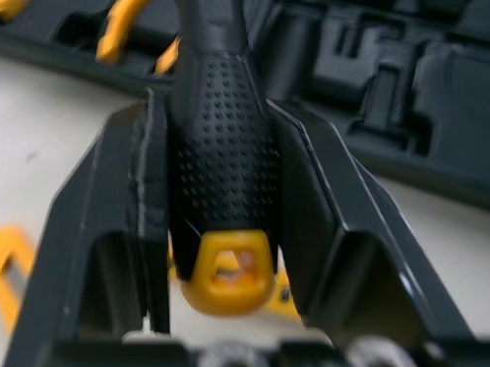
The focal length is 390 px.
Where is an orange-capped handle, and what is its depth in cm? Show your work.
Location: (215, 294)
Edge pixels: (227, 231), (227, 315)
Size in pixels = 315 - 231 = 84 px
Physical size: about 1.5 cm
Distance = focal length * physical size / size in pixels = 390 * 1.5 / 84 = 7.0 cm
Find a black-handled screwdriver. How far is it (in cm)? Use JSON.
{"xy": [224, 168], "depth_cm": 7.2}
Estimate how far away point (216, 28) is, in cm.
8.4
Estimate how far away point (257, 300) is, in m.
0.070
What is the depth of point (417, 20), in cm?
19.0
